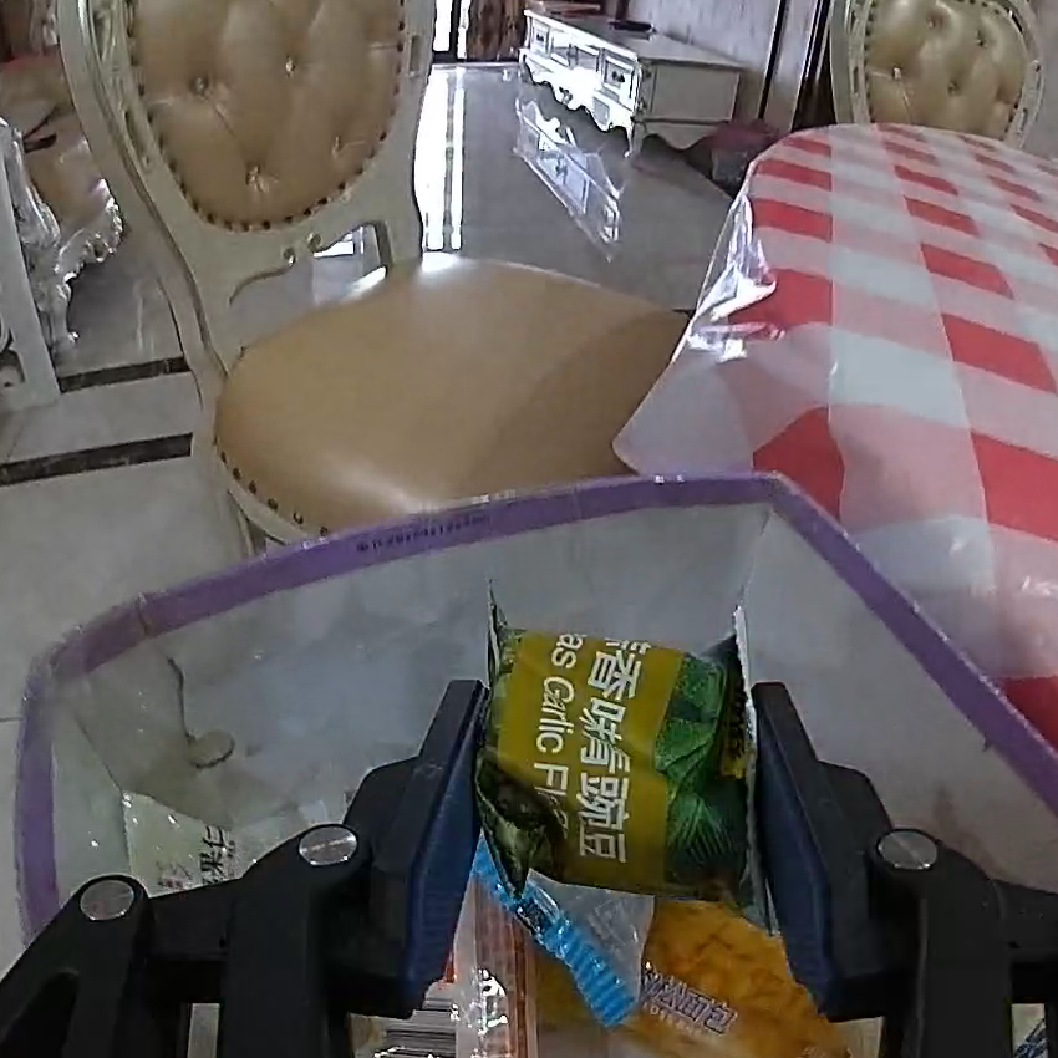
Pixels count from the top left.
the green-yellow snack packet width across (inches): 1.4
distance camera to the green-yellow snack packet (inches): 3.9
